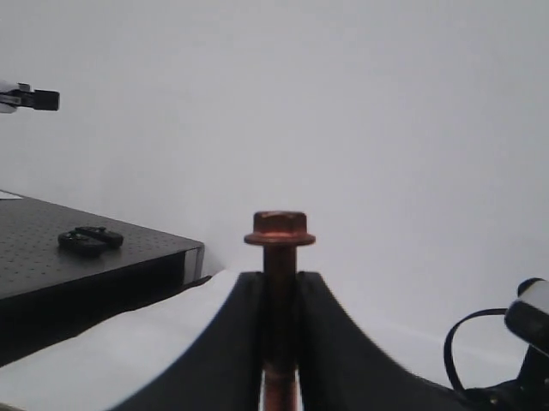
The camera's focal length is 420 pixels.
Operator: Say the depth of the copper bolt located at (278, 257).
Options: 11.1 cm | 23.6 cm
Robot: 11.1 cm
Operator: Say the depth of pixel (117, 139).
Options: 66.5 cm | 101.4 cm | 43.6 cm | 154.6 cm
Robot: 101.4 cm
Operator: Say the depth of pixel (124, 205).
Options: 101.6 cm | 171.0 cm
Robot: 101.6 cm
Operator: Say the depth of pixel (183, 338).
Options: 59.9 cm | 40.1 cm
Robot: 59.9 cm
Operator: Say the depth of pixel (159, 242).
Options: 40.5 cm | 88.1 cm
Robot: 88.1 cm
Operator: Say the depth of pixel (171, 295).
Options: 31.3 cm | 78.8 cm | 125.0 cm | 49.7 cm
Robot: 78.8 cm
